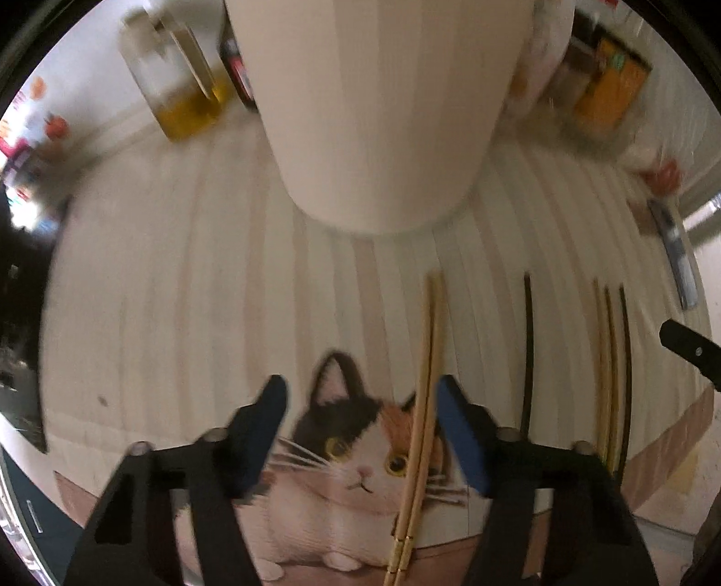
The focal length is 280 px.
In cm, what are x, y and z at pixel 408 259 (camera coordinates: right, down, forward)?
(3.4, -2.3, 19.5)

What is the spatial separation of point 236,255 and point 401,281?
0.125 meters

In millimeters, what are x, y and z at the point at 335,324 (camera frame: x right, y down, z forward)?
(-16, 21, 184)

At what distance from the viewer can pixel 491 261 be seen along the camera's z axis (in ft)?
0.637

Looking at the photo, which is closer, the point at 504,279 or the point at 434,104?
the point at 434,104

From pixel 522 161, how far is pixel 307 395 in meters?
0.280

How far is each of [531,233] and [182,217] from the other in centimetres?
30.3

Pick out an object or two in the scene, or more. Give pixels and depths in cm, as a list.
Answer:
- tablecloth (176,292): 19.4 cm

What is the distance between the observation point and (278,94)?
0.309ft

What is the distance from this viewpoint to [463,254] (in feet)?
0.643

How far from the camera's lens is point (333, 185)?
0.146 m

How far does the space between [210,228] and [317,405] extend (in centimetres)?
16.5

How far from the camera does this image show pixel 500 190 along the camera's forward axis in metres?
0.213

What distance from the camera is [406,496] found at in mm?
148

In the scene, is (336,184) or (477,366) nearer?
(336,184)

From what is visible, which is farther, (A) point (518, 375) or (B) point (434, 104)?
(A) point (518, 375)

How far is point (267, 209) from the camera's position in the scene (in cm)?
21.1

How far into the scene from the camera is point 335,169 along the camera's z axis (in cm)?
13.3
